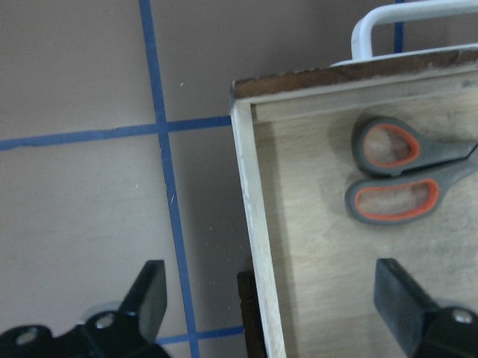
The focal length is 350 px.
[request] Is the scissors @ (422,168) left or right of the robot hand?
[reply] right
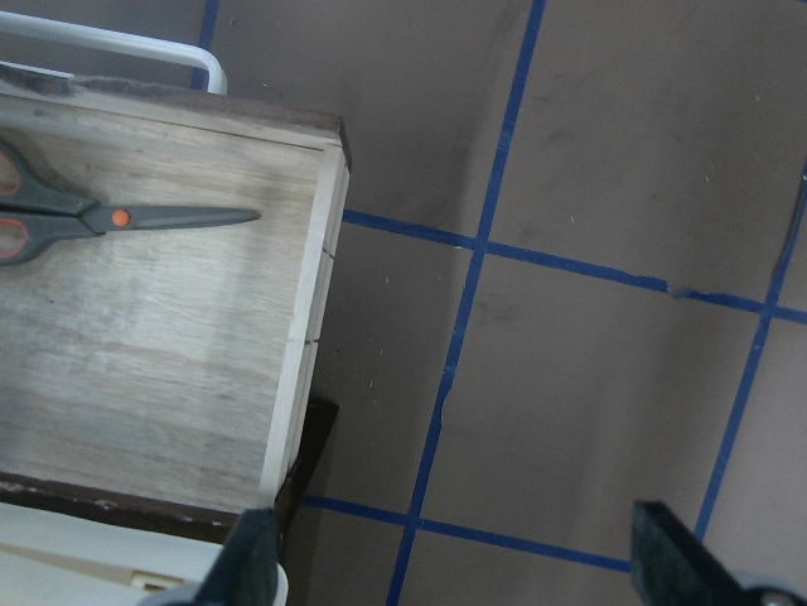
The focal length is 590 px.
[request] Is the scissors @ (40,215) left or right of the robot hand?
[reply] left
